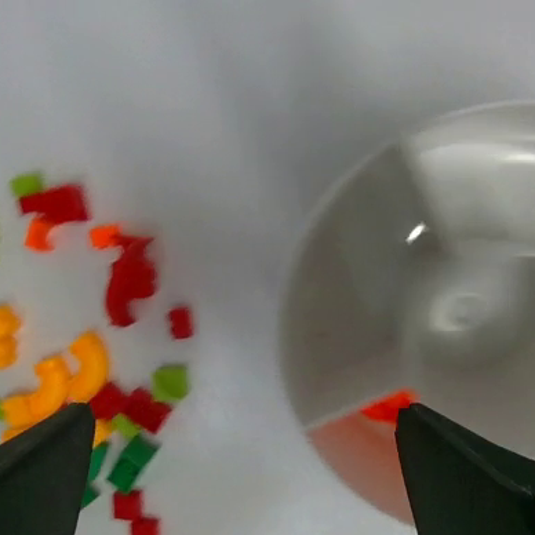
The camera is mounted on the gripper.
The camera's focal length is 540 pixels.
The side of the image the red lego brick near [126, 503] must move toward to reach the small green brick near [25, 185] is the left.
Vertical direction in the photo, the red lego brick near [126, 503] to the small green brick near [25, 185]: up.
